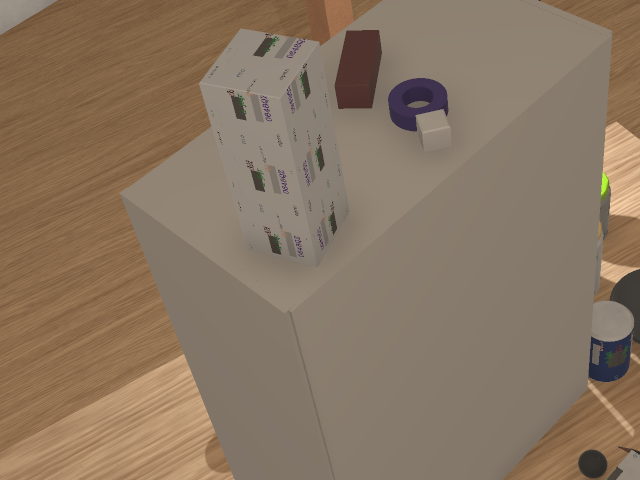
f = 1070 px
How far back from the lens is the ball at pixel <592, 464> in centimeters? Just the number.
147
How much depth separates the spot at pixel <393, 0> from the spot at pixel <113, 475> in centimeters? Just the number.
40
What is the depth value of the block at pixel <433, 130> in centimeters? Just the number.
102
